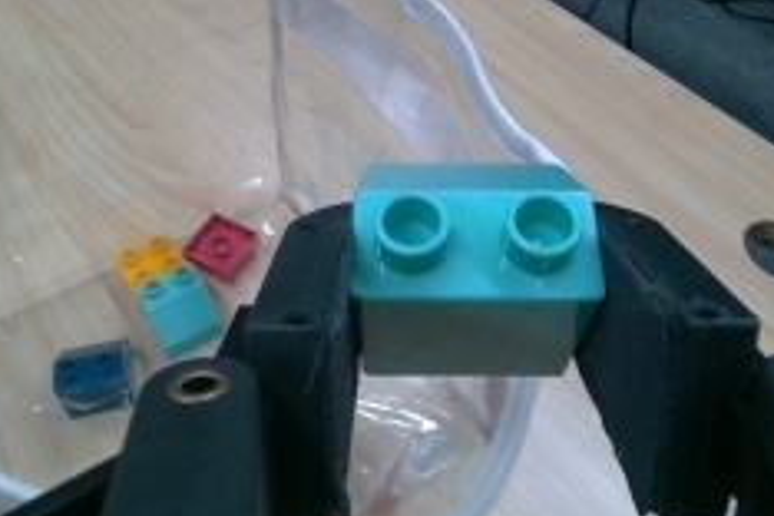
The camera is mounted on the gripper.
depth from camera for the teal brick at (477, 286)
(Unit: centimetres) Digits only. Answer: 8.8
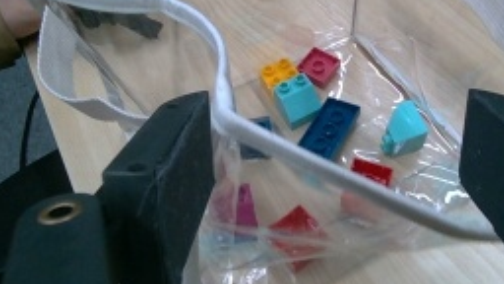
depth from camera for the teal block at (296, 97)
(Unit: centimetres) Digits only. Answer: 36.9
